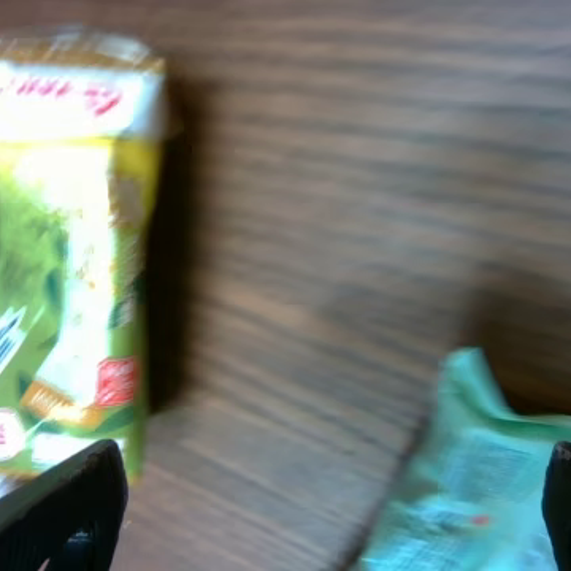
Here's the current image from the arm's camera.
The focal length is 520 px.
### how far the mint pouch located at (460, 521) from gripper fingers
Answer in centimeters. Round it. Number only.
7

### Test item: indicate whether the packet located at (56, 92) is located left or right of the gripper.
left

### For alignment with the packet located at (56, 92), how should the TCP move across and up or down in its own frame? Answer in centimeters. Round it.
left 7, then up 6

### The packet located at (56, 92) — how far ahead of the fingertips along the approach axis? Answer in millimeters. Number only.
66

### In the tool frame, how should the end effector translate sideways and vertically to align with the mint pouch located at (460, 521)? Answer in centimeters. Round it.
right 4, then down 5

